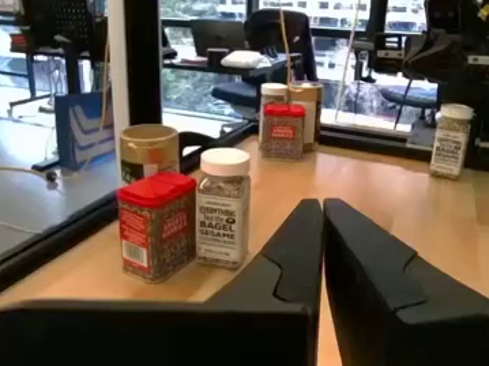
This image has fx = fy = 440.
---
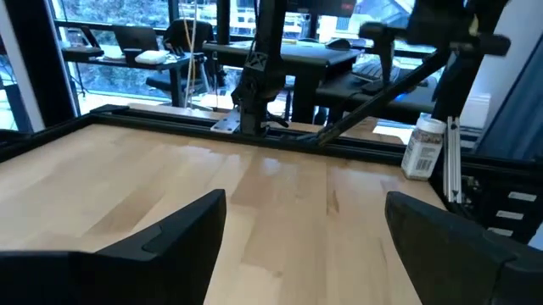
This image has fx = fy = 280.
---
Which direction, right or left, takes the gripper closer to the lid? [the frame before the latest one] left
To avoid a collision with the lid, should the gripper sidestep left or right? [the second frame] left
